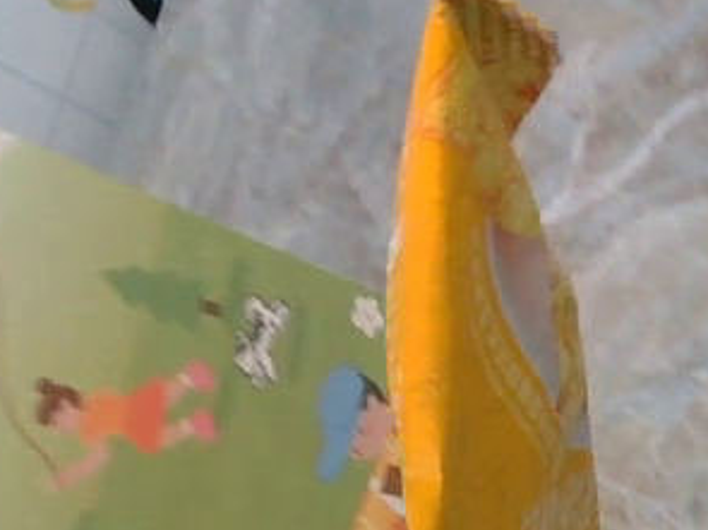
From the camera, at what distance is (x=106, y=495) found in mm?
246

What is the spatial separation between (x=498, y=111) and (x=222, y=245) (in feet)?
0.649

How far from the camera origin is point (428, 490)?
0.288 ft

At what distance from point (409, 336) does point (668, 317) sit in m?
0.252

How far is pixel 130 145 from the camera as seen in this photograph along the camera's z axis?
27.49 inches

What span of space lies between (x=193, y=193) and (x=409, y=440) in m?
0.525

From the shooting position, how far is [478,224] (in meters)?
0.091

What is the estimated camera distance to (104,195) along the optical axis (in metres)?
0.261

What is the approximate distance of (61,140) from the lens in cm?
76.4

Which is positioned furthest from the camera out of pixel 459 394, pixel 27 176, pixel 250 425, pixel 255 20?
pixel 255 20

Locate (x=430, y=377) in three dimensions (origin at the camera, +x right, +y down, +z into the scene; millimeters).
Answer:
(7, 11, 88)

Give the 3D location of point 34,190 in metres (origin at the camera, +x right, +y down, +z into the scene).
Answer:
(-0.081, -0.019, 0.246)

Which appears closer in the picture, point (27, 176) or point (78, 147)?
point (27, 176)

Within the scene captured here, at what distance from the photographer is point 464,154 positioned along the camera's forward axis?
3.46 inches

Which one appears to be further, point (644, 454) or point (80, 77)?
point (80, 77)

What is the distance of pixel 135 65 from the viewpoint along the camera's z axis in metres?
0.805

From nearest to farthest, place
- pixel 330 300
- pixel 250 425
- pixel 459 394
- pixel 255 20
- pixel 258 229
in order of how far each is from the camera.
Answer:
pixel 459 394 → pixel 250 425 → pixel 330 300 → pixel 258 229 → pixel 255 20

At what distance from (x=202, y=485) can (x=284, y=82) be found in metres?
0.345

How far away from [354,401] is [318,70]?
287 mm

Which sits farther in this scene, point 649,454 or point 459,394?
point 649,454

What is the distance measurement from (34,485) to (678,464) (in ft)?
0.637

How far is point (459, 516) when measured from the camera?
90 mm

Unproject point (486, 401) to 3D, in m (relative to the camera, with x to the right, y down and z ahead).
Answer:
(0.013, 0.014, 0.093)
